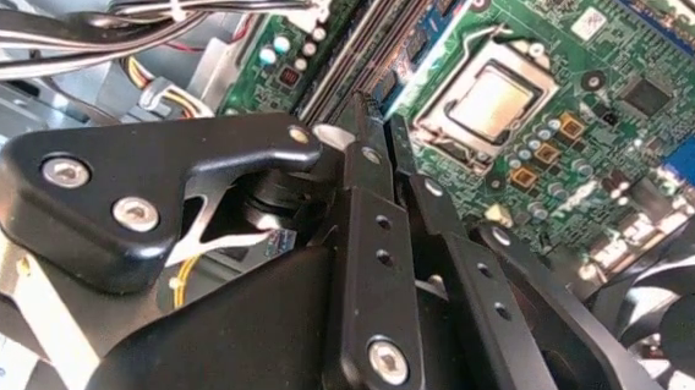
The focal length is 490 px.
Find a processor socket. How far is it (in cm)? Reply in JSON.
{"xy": [496, 92], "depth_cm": 24.5}
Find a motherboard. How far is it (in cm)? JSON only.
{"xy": [531, 14], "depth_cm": 23.0}
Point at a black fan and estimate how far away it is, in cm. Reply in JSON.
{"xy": [680, 331], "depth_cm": 20.6}
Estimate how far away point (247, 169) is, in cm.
10.3
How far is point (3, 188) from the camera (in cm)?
7.1
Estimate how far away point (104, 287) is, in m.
0.07
